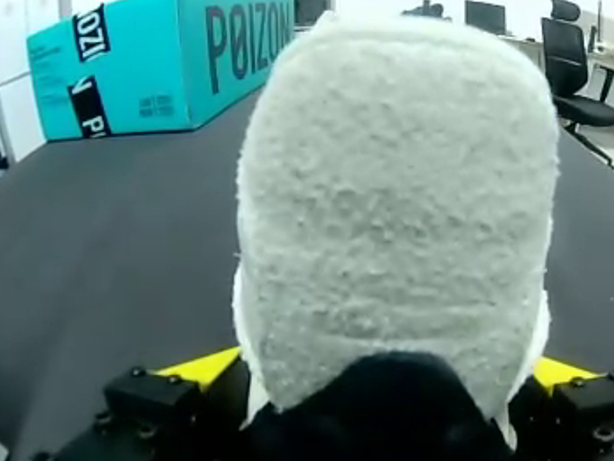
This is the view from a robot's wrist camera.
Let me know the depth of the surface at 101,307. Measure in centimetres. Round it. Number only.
17
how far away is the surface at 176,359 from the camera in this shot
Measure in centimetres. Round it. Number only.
14
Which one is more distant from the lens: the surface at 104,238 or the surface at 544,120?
surface at 104,238
